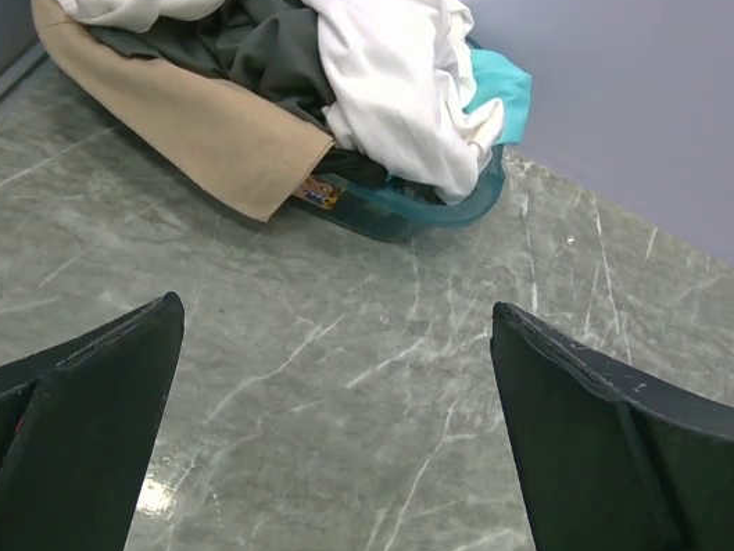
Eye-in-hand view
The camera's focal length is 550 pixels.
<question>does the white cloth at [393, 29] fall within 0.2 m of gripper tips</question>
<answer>No.</answer>
